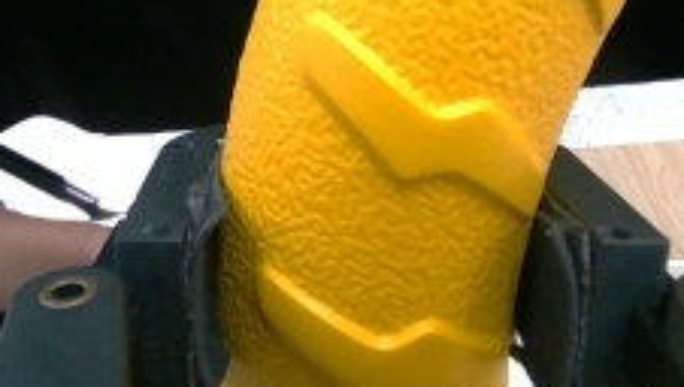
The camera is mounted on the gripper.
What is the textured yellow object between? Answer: Your two dark gripper fingers
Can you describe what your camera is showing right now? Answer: My dark gripper is around a bumpy yellow object with raised zigzag bands, with white paper, a pen, part of a person's arm and a pale wood-grain surface behind it.
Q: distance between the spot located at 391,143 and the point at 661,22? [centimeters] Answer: 140.2cm.
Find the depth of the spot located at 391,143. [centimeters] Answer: 6.9cm.
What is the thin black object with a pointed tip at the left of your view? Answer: A pen
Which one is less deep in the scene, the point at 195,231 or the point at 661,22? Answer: The point at 195,231.
